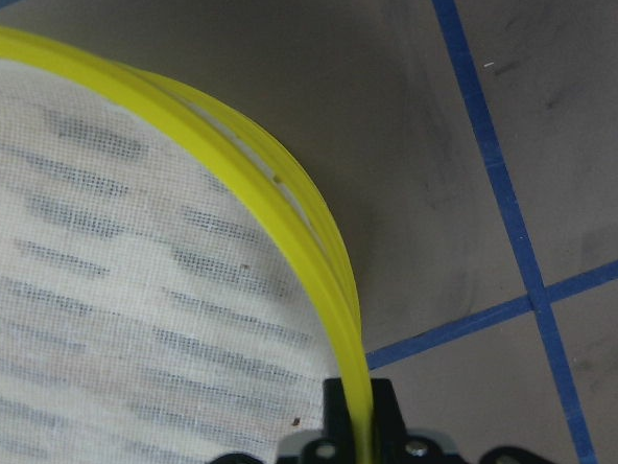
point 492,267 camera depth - 9.9 in
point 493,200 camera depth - 9.6 in
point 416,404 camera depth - 10.4 in
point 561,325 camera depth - 10.1 in
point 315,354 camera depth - 6.2 in
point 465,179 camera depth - 9.5 in
